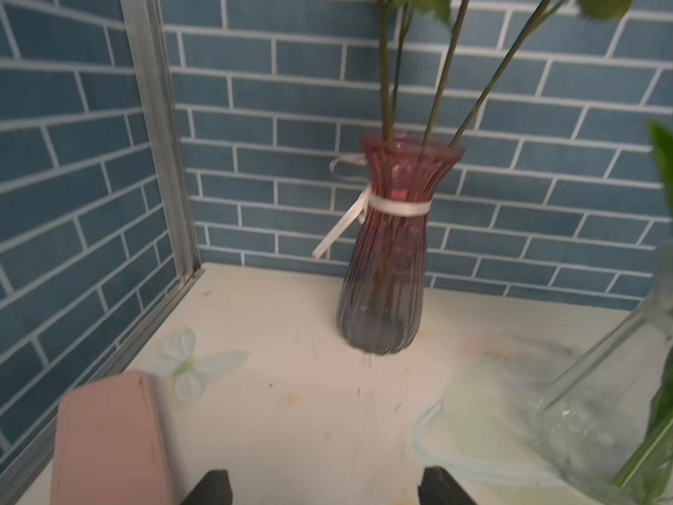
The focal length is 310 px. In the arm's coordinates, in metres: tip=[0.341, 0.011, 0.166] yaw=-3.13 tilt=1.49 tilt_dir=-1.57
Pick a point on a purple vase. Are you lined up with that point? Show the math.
Purple vase: pixel (390, 261)
Where the gripper would land if lowered straight down: below the image
Error right in the image ≈ 0.074 m
Error up in the image ≈ 0.240 m
Image right, in the arm's axes = (cos(yaw), sin(yaw)) = (cos(-3.13), sin(-3.13)) = (-1.000, -0.012)
Image up, in the arm's axes = (-sin(yaw), cos(yaw)) = (0.012, -1.000)
Move = error right · image right + error up · image up = 0.074 · (-1.000, -0.012) + 0.240 · (0.012, -1.000) = (-0.071, -0.241) m
Target = tip + move = (0.341, 0.011) + (-0.071, -0.241) = (0.270, -0.230) m
Distance to move = √((-0.071)² + (-0.241)²) = 0.251 m
Lined up (within 0.02 m)? 0.251 ≥ 0.02, so no
